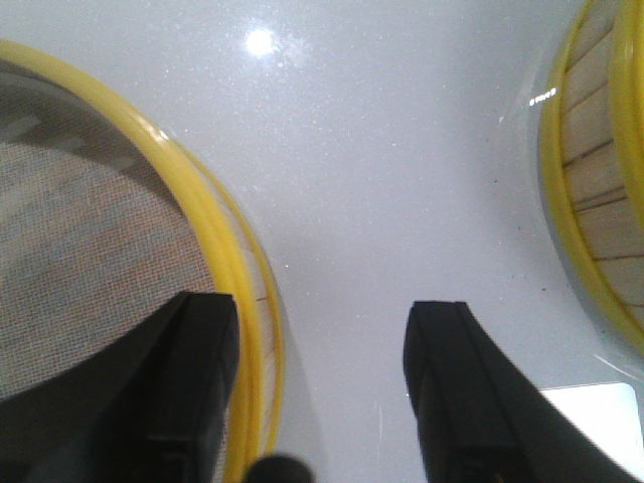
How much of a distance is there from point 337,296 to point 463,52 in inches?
4.44

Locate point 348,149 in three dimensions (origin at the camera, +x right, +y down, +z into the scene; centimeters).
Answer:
(1.1, -2.9, 20.2)

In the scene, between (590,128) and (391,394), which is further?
(391,394)

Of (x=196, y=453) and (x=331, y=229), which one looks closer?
(x=196, y=453)

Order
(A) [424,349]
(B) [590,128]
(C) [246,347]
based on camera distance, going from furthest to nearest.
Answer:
(B) [590,128] > (C) [246,347] > (A) [424,349]

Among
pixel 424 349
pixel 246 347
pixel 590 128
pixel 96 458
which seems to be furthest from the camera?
pixel 590 128

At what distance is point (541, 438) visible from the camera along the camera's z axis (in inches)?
2.81

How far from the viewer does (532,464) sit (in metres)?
0.07

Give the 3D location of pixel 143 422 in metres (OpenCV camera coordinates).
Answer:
(-0.028, 0.031, 0.076)

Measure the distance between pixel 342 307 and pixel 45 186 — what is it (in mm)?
120

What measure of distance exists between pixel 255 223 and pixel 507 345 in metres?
0.11

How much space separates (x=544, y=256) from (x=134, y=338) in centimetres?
15.9

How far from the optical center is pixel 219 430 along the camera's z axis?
0.09 meters

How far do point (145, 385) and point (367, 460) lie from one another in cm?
13.1

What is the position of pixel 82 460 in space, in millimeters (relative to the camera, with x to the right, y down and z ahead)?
(-31, 31, 64)

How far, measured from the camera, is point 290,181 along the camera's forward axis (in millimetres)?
201

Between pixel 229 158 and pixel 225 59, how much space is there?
4.3 centimetres

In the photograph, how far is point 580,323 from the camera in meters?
0.19

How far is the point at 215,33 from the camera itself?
211 millimetres

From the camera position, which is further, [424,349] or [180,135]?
[180,135]

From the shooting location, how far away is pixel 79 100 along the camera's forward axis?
0.551ft

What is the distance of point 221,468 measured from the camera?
0.14m

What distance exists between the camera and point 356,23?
209mm
